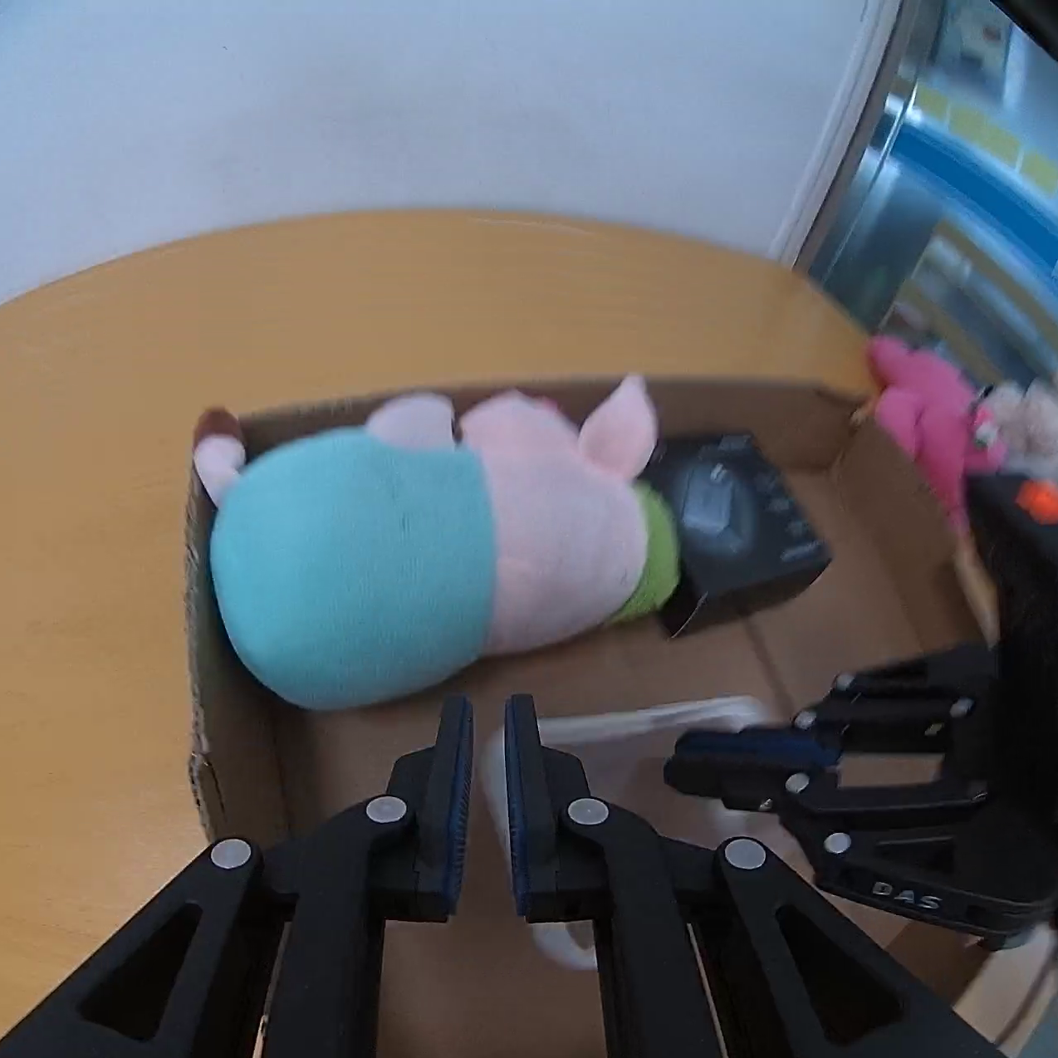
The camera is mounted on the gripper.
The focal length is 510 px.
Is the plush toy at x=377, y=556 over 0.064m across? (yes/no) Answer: yes
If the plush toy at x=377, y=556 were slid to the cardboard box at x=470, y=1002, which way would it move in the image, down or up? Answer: down
